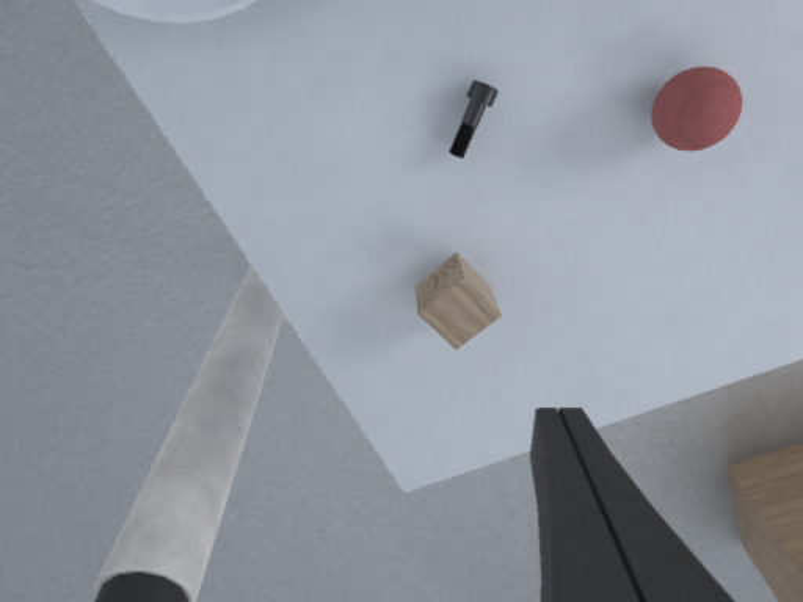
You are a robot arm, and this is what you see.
> Would you say the cube located at <457, 301> is less than 30 centimeters from the gripper's fingertips? (yes/no)
yes
> Would you say the bolt located at <472, 115> is less than 50 centimeters from the gripper's fingertips? (yes/no)
yes
> Would you say the ball located at <697, 108> is less than 30 centimeters from the gripper's fingertips? (yes/no)
yes
> Would you say the spot at <294, 281> is less than 60 centimeters from the gripper's fingertips? (yes/no)
yes
> Would you say the spot at <524, 419> is less than 20 centimeters from the gripper's fingertips? (yes/no)
no
